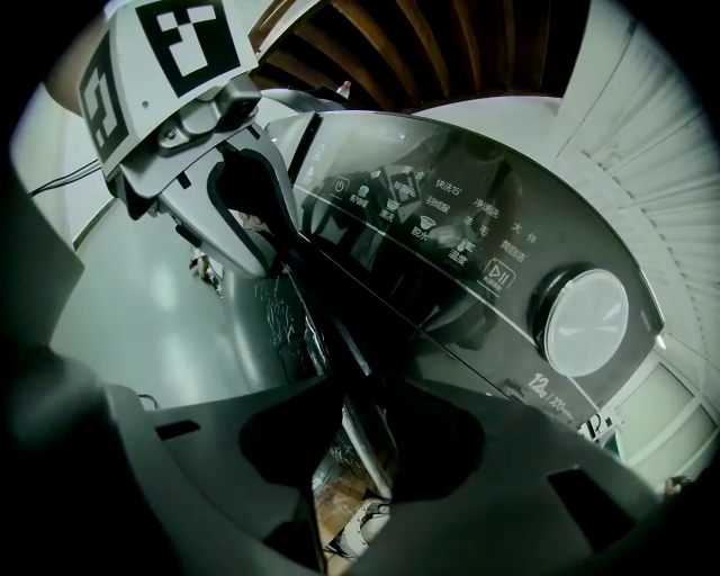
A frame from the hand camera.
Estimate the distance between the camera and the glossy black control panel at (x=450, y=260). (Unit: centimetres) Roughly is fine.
approximately 10 cm

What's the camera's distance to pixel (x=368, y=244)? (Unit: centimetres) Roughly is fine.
approximately 13 cm

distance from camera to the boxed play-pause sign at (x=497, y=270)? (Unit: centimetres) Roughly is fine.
approximately 9 cm

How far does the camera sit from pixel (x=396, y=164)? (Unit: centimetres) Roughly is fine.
approximately 11 cm

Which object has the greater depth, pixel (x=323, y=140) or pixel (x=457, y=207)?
pixel (x=323, y=140)

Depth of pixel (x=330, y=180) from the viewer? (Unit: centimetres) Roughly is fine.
approximately 14 cm

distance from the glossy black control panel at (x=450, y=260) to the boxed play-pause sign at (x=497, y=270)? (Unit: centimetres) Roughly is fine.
approximately 3 cm

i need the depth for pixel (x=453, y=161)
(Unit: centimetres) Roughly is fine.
approximately 9 cm

